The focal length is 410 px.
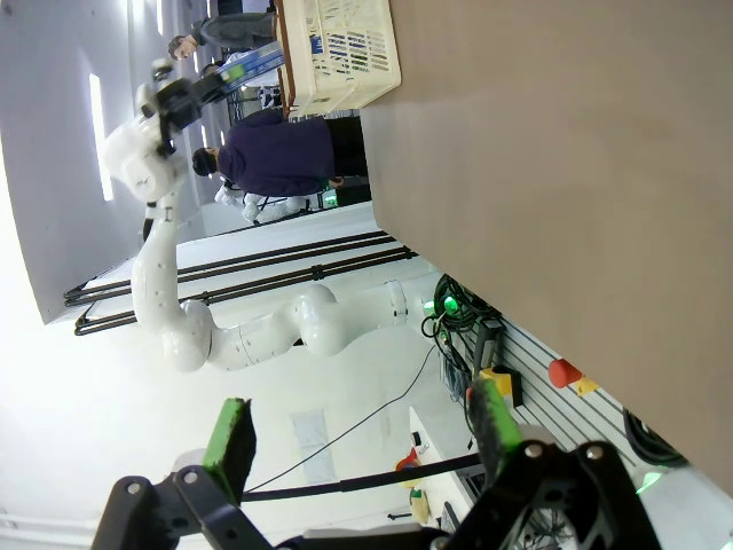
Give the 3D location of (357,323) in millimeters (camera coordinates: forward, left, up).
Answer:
(986, 20, -98)

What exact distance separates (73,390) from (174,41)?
7.532 feet

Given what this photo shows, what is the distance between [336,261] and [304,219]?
2.122 ft

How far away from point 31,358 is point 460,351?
2.24 metres

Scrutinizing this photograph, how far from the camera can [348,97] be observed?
0.79 metres

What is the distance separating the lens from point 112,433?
1923 mm

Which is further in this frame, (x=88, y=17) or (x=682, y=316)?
(x=88, y=17)

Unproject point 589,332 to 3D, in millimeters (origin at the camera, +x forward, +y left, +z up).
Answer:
(352, -212, -48)

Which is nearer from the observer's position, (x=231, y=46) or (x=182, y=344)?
(x=182, y=344)

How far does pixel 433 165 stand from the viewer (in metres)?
0.66

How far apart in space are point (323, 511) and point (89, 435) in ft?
5.19

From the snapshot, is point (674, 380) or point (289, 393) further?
point (289, 393)

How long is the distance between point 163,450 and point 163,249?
5.588 feet

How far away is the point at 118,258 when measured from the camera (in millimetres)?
2842

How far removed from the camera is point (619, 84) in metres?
0.25

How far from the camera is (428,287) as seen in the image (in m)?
1.04

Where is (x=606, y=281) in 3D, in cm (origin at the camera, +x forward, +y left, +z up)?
(31.7, -20.9, 0.1)

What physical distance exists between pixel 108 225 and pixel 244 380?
70.04 inches

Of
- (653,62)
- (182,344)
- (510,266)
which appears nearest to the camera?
(653,62)

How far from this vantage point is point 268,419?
2.16 m

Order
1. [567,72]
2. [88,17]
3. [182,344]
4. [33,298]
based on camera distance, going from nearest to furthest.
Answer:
[567,72] < [182,344] < [33,298] < [88,17]

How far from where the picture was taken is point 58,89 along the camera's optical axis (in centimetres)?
198.1

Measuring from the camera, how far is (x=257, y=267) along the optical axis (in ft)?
5.81
